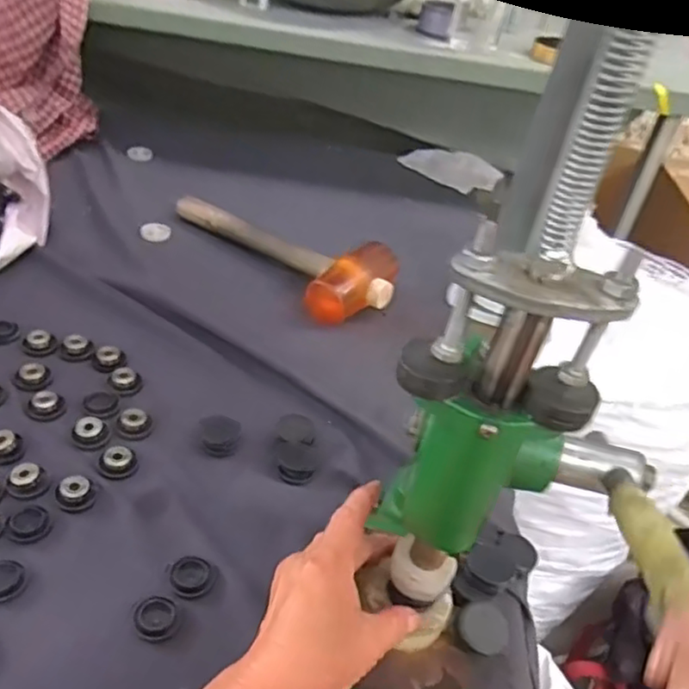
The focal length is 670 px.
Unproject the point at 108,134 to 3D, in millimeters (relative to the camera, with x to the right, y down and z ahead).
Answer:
(-347, -301, 1011)

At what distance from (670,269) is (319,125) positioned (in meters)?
0.531

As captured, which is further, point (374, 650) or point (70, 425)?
point (70, 425)

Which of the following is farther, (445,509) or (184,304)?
(184,304)

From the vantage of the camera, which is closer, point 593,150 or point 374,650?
point 593,150

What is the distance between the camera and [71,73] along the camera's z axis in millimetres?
942

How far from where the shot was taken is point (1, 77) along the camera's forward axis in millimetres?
881

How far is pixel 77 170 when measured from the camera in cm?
92.8

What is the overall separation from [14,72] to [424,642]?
2.793ft

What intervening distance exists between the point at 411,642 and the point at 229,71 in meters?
0.834

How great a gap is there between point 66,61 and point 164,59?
0.131 metres

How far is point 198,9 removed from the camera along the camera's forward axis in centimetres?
97.1

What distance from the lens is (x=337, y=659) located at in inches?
13.61

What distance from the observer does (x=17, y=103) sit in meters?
0.898

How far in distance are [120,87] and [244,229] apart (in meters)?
0.344

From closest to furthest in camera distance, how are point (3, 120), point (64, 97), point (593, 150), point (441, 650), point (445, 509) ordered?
point (593, 150) → point (445, 509) → point (441, 650) → point (3, 120) → point (64, 97)

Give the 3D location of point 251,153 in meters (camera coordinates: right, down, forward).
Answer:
(-0.142, -0.278, 1.046)

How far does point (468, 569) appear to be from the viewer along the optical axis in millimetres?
450

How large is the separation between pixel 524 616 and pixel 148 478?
31.3 cm

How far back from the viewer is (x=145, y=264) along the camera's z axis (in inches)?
31.07

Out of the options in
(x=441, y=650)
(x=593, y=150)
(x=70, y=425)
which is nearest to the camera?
(x=593, y=150)

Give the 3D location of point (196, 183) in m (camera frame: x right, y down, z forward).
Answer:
(-0.219, -0.230, 1.011)

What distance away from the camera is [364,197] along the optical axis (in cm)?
111.7
